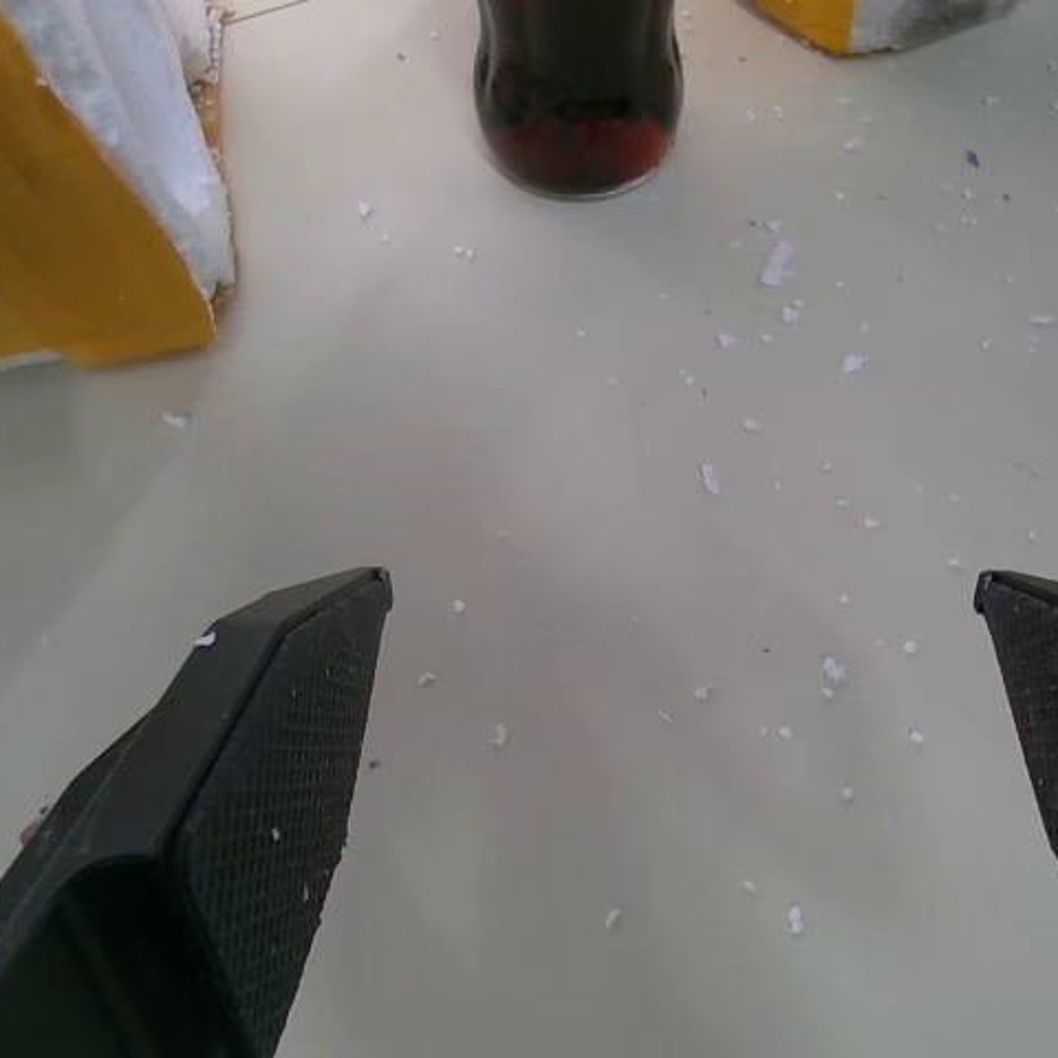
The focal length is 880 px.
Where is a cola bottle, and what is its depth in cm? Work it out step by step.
Position in the image: (578, 87)
Edge pixels: (477, 99), (679, 99)
Apparent size = 679 - 477 = 202 px
Physical size ≈ 5.3 cm
Depth = focal length · physical size / apparent size = 880 · 5.3 / 202 = 23.1 cm
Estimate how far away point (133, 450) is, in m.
0.198
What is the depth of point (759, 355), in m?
0.211
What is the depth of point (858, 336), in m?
0.214
